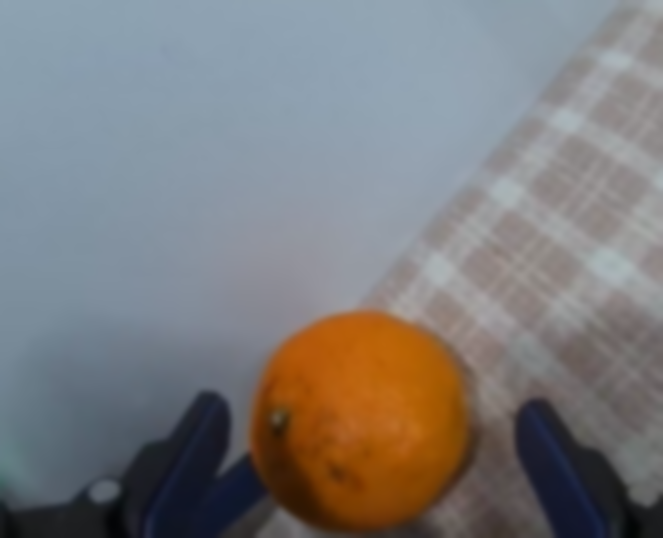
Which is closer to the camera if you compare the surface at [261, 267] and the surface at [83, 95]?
The surface at [83, 95]

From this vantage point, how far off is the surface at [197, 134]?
160 millimetres

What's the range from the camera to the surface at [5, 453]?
199 millimetres

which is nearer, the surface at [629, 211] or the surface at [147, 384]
The surface at [629, 211]

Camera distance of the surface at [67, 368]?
189 millimetres

